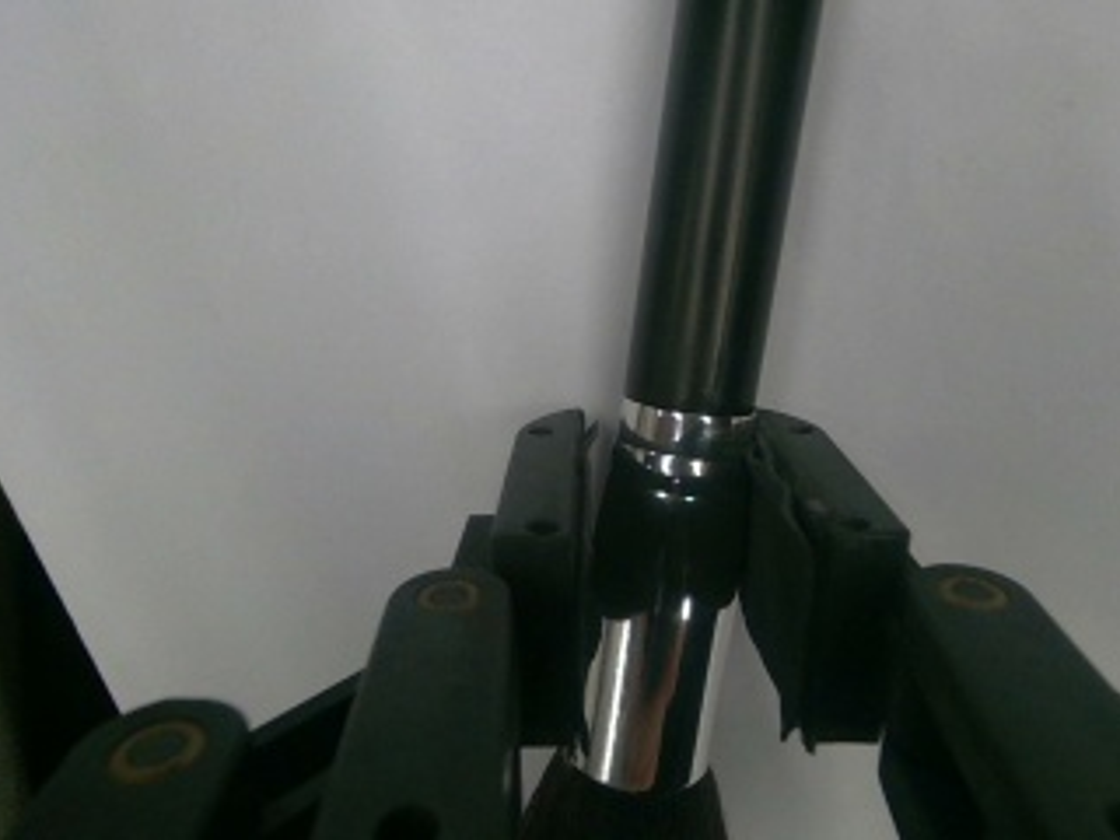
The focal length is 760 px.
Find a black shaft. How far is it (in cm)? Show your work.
Position in the image: (743, 40)
Opposite edges: (655, 191), (787, 212)
Apparent span = √((787 - 655)² + (212 - 191)²) = 134 px
Physical span ≈ 1.3 cm
Depth = focal length × physical span / apparent span = 760 × 1.3 / 134 = 7.4 cm
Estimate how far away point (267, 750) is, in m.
0.06
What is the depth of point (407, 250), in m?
0.10
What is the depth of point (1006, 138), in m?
0.09
